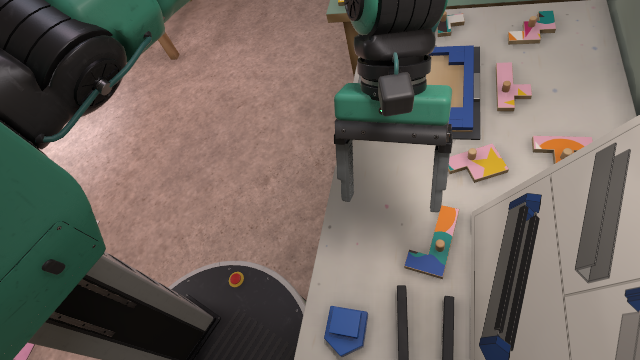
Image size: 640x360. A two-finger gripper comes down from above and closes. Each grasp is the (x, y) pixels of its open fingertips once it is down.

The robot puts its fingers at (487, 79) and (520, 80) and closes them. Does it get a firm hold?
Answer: Yes

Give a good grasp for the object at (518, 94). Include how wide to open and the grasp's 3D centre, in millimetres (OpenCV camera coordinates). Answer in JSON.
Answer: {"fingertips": [[487, 74], [523, 103]], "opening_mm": 85, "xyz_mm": [306, -152, 653]}

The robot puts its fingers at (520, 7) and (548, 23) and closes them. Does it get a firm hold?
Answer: No

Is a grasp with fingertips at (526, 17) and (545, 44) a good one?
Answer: Yes

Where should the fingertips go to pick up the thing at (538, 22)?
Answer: [[518, 20], [548, 36]]

